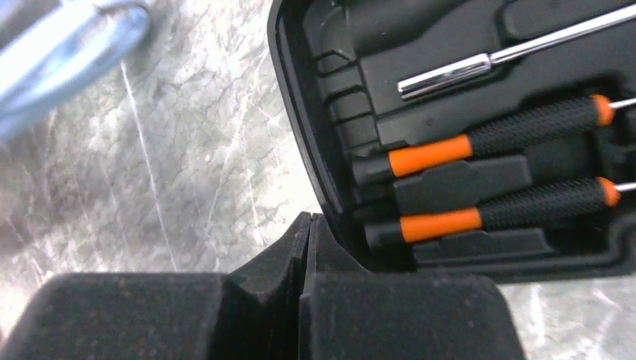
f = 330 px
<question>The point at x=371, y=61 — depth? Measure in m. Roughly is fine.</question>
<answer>0.14 metres</answer>
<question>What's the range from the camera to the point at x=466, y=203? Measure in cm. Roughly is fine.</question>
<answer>13 centimetres</answer>
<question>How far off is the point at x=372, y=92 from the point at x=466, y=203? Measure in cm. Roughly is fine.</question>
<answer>6 centimetres</answer>
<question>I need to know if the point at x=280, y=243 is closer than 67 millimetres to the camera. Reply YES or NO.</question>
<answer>NO</answer>
